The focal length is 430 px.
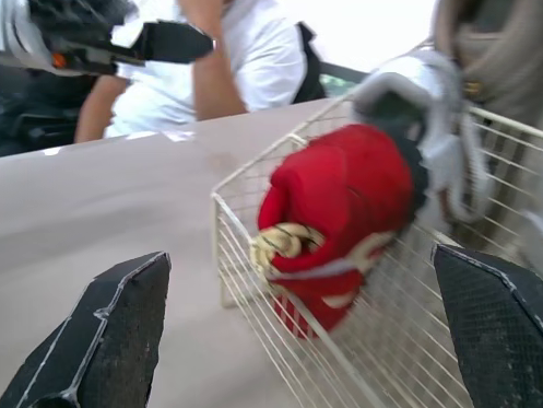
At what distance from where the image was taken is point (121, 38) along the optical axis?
310mm

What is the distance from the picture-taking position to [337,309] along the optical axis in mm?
236

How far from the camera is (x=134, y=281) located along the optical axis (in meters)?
0.08

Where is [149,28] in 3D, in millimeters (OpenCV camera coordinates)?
(-92, -130, 324)

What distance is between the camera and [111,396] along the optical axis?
0.07 m

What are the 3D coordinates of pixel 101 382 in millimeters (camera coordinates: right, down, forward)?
(-26, 27, 63)

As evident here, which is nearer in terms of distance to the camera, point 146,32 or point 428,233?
point 428,233

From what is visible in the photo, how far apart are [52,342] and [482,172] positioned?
244 millimetres

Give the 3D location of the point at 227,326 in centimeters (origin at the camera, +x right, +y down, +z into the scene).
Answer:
(-3.3, 9.2, 32.1)

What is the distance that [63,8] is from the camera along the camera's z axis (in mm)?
290

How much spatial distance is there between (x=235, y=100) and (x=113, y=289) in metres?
0.81

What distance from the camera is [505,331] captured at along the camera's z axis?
72 millimetres

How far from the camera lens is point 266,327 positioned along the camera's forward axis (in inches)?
12.62

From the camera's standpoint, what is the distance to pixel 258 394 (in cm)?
27.2

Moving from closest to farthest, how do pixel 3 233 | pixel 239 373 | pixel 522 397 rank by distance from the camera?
pixel 522 397, pixel 239 373, pixel 3 233

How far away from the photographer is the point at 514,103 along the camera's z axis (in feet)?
0.81

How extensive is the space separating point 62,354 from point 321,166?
0.16 m

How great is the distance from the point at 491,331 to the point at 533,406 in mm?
14

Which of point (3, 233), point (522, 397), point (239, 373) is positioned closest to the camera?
point (522, 397)

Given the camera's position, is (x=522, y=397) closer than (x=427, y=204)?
Yes

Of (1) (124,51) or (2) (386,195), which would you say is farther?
(1) (124,51)

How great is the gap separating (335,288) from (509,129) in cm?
13.7

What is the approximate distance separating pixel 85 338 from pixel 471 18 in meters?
0.27
